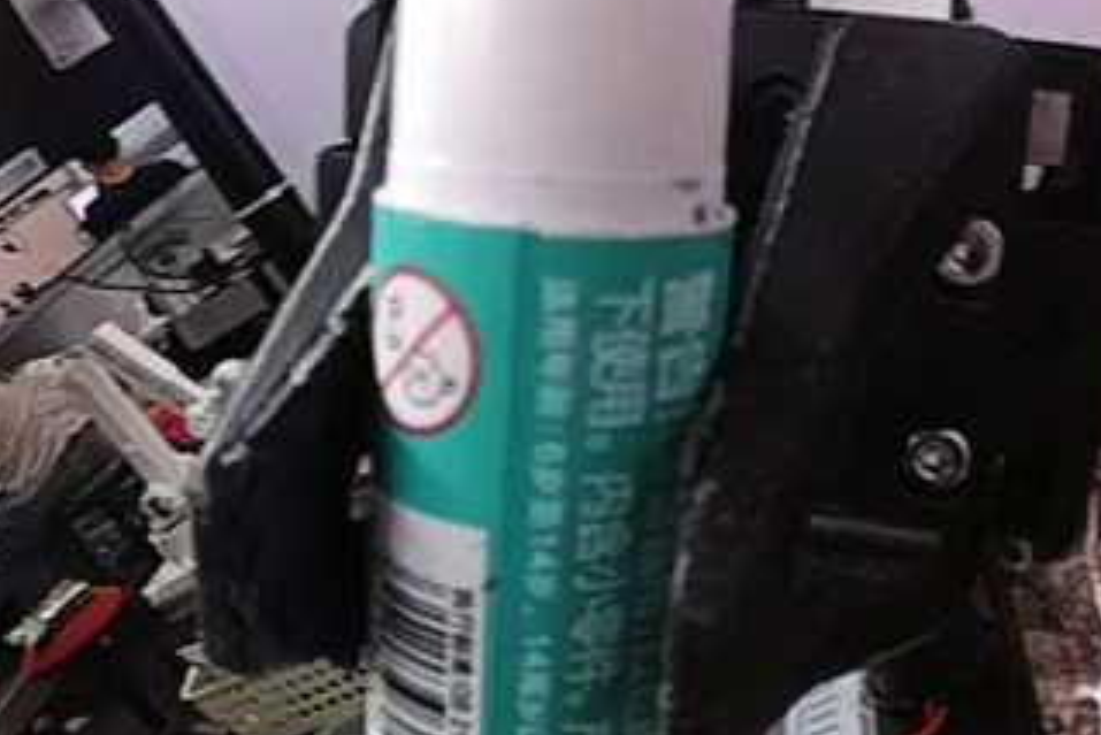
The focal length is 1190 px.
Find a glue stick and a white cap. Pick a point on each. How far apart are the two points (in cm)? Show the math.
Glue stick: at (553, 226), depth ≈ 6.9 cm
White cap: at (571, 8), depth ≈ 6.8 cm
Offset in the image plane ≈ 1.3 cm
Depth offset = 6.9 − 6.8 = 0.1 cm
Straight-line distance = √(offset in the image plane² + depth offset²) = √(1.3² + 0.1²) = 1.3 cm
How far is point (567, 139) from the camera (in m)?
0.07
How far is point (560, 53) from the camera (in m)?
0.07
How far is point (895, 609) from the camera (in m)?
0.11
